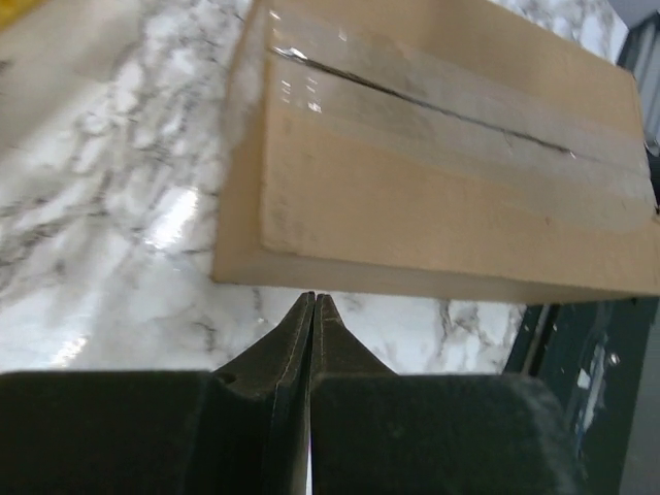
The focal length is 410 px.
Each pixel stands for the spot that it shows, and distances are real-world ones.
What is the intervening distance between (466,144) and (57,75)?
22.3 centimetres

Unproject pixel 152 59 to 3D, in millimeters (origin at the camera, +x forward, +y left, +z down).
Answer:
(244, 110, -118)

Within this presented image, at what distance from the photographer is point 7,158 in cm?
20.3

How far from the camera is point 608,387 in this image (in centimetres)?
36.8

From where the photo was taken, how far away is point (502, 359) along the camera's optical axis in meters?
0.322

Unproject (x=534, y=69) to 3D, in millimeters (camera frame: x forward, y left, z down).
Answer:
(236, -119, -108)

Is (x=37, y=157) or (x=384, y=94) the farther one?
(x=37, y=157)

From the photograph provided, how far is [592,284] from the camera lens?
0.223 m

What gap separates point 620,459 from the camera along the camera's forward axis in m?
0.356

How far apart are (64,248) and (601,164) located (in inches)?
12.32

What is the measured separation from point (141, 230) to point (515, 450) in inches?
9.03

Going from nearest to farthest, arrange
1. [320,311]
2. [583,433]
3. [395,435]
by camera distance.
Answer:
[395,435]
[320,311]
[583,433]

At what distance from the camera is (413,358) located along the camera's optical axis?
28.5 cm

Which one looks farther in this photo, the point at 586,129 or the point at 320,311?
the point at 586,129

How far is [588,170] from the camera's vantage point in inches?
9.50

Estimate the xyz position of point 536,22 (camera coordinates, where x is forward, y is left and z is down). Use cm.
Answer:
(43.4, -22.2, -25.0)

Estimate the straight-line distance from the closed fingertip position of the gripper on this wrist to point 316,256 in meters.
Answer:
0.018

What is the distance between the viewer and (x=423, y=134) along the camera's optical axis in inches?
7.42

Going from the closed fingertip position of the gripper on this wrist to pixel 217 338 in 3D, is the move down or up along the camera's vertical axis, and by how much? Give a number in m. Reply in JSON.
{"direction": "down", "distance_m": 0.031}

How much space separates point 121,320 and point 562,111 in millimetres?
279

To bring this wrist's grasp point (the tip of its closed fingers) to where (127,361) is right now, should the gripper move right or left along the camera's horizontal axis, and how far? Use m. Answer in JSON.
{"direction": "left", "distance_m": 0.101}

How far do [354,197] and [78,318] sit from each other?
0.502 ft

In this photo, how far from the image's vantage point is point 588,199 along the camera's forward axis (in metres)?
0.236

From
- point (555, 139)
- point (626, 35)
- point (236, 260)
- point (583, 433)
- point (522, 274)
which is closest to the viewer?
point (236, 260)

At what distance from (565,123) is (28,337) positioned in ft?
1.029

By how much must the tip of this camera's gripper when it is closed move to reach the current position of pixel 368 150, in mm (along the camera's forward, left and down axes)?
(23, -22, -62)

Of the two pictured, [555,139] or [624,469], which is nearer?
[555,139]
